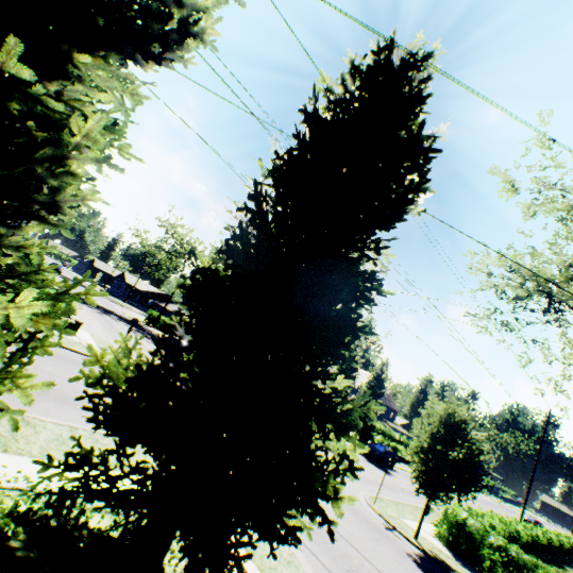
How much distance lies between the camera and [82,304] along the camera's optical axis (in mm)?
36949

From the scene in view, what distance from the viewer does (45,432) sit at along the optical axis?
841cm

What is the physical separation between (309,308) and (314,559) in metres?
8.00

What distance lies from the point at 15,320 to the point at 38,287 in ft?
3.22

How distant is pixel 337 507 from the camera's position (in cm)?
533

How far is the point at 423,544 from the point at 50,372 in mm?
17081

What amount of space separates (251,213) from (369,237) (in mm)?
2803

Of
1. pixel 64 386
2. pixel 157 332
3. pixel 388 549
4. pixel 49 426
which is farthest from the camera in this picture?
pixel 157 332

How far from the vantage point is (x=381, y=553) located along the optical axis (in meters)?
12.4

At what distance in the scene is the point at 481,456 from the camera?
1512 centimetres

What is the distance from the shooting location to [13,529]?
16.4ft

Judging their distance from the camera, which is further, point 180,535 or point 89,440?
point 89,440

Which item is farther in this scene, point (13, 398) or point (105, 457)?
point (13, 398)

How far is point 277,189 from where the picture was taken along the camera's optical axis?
273 inches

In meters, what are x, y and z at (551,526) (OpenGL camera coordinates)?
(59.37, -53.58, -79.99)

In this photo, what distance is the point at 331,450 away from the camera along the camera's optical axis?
6628 mm

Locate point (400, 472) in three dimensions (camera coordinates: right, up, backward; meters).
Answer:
(11.84, -19.23, -36.64)

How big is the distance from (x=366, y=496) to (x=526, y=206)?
60.5ft

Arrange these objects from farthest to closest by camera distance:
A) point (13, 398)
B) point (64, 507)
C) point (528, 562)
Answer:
1. point (528, 562)
2. point (13, 398)
3. point (64, 507)

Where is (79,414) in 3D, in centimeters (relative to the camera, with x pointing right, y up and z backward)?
(-638, -389, -1063)

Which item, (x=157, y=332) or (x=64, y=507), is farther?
(x=157, y=332)

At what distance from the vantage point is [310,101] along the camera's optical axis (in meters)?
6.55

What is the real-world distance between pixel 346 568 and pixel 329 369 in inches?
1029
